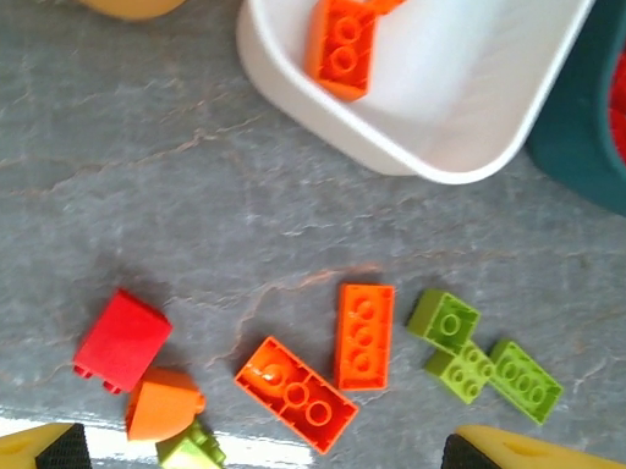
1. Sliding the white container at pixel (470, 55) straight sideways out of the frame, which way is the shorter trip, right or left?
Right
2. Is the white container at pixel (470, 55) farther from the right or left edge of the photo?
Left
